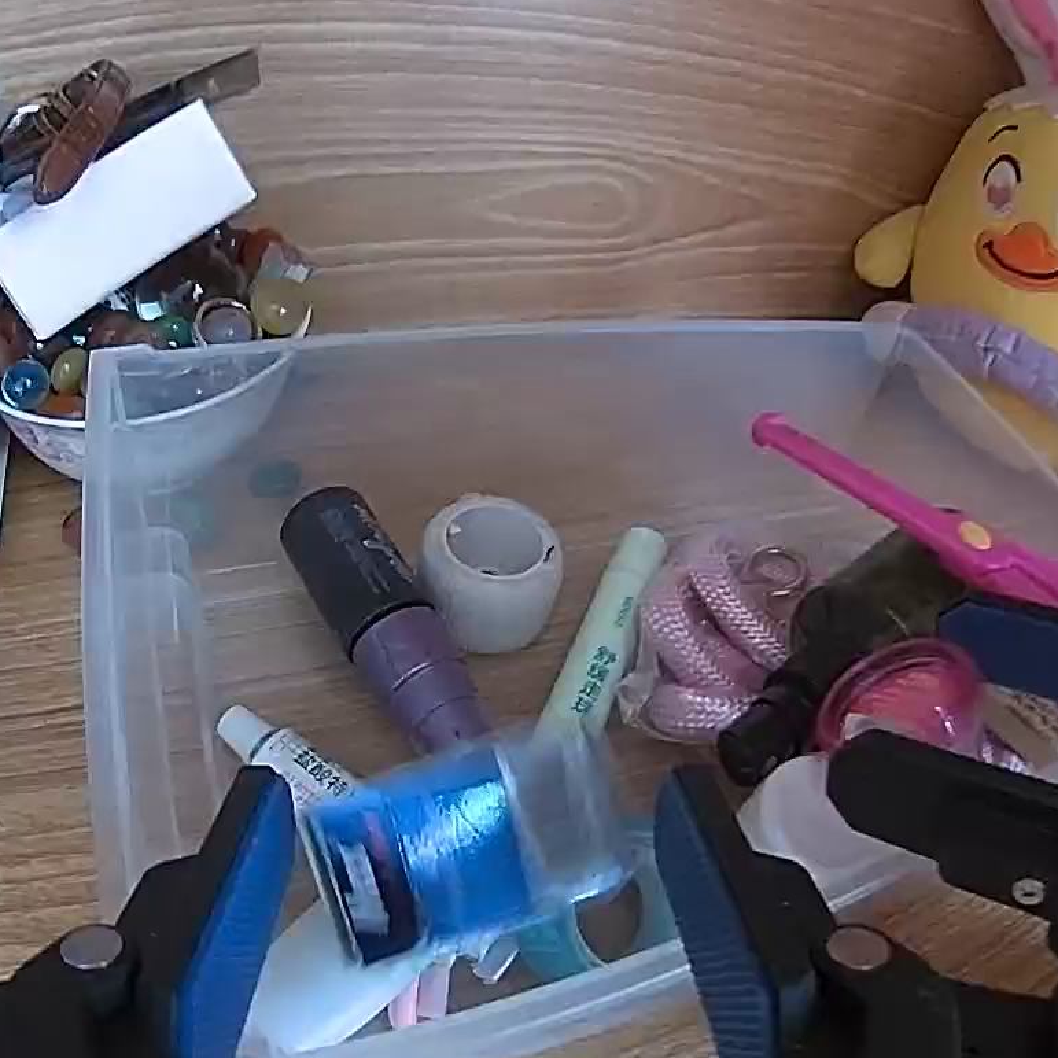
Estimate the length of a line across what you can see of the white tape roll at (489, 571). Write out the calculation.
Actual span ≈ 4.3 cm
Edge pixels: (461, 499), (533, 642)
Span in pixels = √((533 − 461)² + (642 − 499)²) = 160 px
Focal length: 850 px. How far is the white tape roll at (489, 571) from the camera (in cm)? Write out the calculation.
Distance = focal length × actual span / span in pixels = 850 × 4.3 / 160 = 22.8 cm
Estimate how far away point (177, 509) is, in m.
0.23
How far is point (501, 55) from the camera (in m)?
0.26
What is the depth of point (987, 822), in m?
0.10
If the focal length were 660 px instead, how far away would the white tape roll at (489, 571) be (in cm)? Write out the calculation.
Distance = focal length × actual span / span in pixels = 660 × 4.3 / 160 = 17.7 cm
